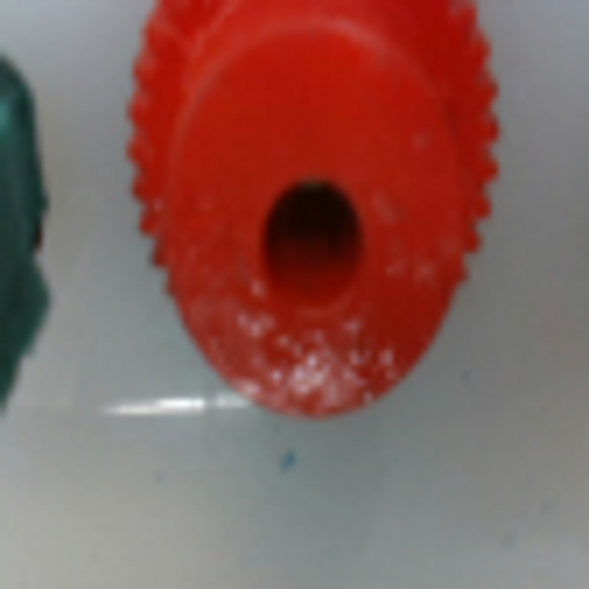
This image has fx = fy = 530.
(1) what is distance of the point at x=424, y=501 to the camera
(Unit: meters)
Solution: 0.278
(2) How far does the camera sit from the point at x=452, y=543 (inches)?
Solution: 11.4
